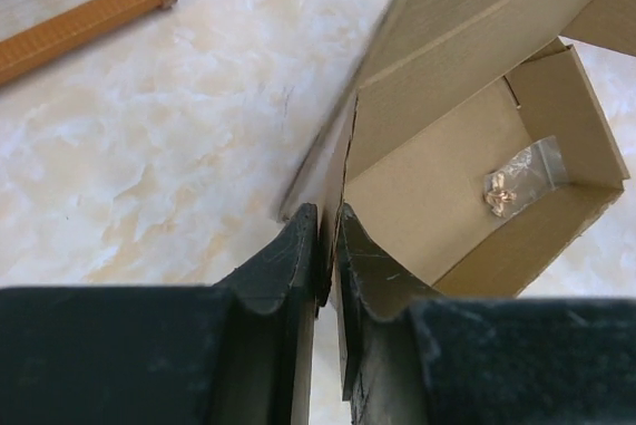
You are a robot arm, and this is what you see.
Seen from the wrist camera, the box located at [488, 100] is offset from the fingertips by 108 millimeters right.
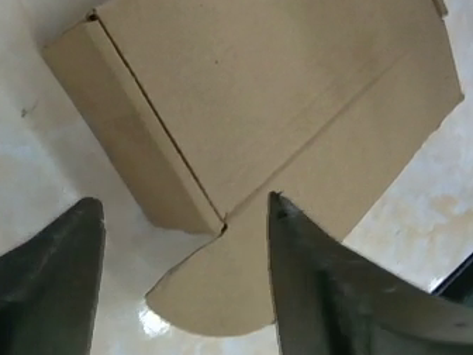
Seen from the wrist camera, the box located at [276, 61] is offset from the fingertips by 38 millimeters right.
